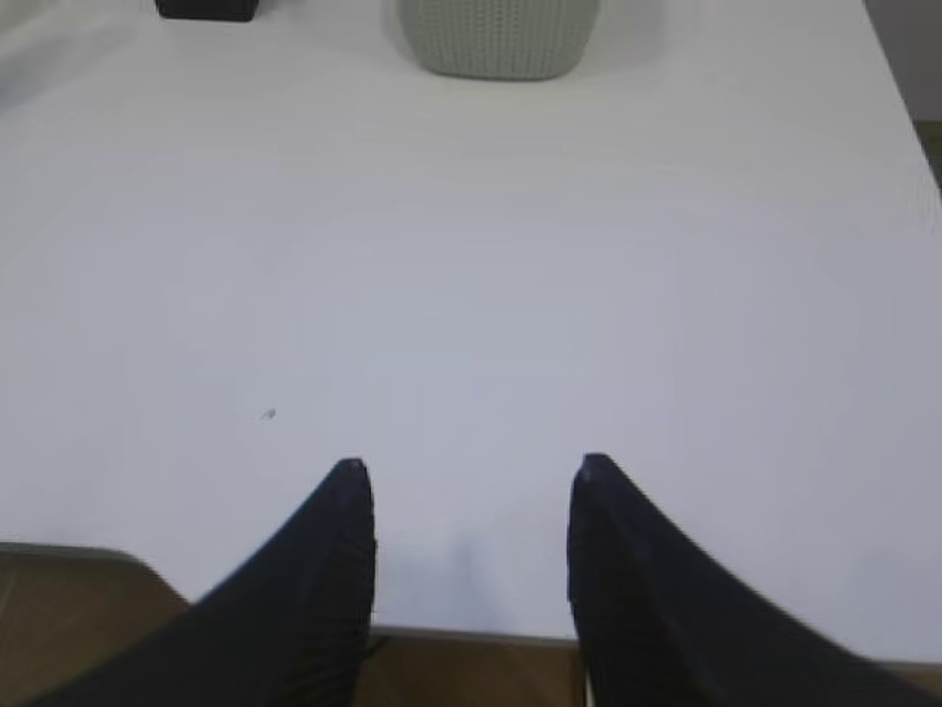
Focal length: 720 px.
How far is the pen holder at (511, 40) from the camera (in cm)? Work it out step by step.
Physical size: about 12.6 cm
Edges: (408, 40), (588, 40)
Size in pixels = 588 - 408 = 180 px
Depth = focal length * physical size / size in pixels = 720 * 12.6 / 180 = 50.4 cm
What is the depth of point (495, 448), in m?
0.36
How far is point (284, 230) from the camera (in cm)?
44.6
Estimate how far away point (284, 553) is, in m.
0.09
